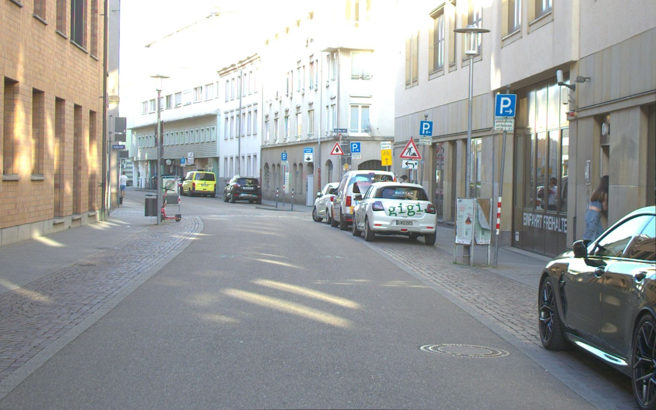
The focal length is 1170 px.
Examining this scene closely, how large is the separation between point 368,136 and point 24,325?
117 feet

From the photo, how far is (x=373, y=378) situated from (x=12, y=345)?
351cm

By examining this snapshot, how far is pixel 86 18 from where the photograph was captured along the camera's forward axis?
1357 inches

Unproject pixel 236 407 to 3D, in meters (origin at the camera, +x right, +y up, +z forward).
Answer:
(-0.57, -1.32, 7.51)

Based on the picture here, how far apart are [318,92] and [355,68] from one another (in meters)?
7.11

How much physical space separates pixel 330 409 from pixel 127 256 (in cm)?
1482

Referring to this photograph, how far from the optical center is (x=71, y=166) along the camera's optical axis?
31694 mm

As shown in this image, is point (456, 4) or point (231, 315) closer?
point (231, 315)

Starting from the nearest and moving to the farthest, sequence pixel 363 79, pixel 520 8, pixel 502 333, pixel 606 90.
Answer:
pixel 502 333
pixel 606 90
pixel 520 8
pixel 363 79

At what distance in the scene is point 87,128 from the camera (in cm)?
3468

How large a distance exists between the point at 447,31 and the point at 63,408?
1322 inches

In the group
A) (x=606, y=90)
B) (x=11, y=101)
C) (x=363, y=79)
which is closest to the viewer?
(x=606, y=90)

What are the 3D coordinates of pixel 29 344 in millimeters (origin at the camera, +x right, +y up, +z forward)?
(-2604, -1255, 10304)

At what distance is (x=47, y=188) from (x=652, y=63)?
15.0 m

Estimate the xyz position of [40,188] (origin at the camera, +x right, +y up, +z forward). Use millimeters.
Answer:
(-6543, 272, 26885)

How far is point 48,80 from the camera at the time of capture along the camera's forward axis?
90.4 feet

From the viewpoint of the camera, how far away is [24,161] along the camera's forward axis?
25.7m

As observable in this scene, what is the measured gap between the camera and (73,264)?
65.0 ft

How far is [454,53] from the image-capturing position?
37442mm

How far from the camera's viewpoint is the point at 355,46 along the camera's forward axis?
57899 millimetres

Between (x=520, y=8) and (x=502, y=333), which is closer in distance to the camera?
(x=502, y=333)

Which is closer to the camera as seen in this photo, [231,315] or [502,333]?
[502,333]

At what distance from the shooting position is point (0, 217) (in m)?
23.1
